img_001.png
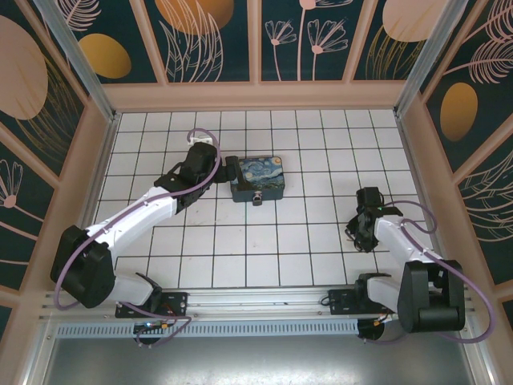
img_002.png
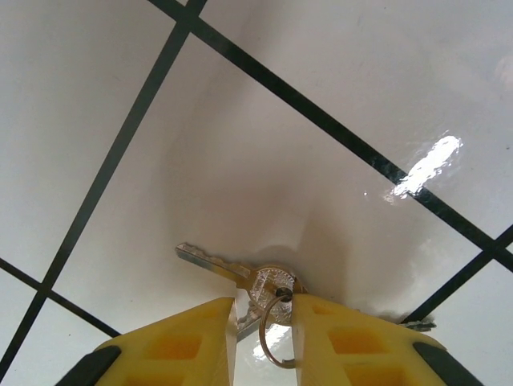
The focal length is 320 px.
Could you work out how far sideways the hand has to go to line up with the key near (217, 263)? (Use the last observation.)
Left by 1.4cm
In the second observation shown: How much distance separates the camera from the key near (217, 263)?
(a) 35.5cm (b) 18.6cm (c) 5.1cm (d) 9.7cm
d
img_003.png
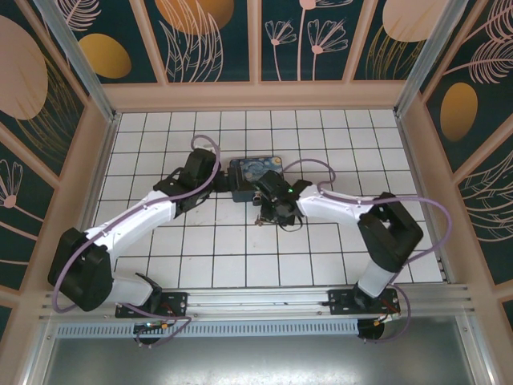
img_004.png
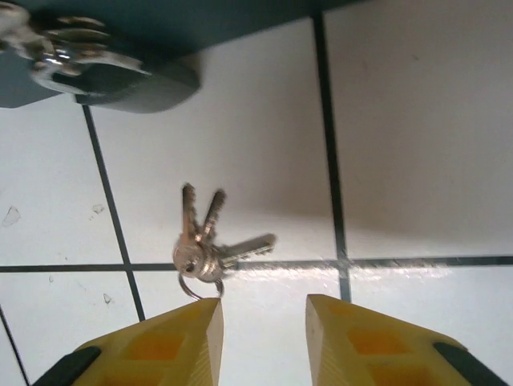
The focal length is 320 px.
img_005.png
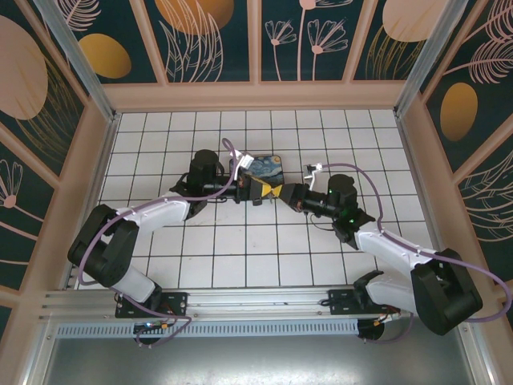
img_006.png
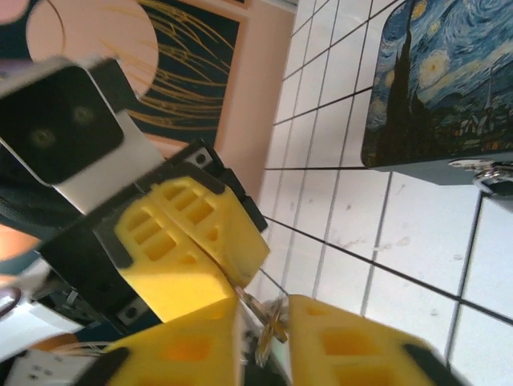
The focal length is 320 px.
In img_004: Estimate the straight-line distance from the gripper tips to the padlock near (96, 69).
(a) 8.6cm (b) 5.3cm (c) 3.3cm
a
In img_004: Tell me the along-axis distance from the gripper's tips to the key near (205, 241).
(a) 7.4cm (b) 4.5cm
b
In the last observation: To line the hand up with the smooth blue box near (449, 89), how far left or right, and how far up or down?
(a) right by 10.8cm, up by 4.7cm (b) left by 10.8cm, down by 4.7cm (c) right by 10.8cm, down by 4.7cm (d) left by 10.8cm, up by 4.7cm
a
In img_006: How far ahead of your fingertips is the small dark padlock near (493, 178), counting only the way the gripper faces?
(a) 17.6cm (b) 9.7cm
b
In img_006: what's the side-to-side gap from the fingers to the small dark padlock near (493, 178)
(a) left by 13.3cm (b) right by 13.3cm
b
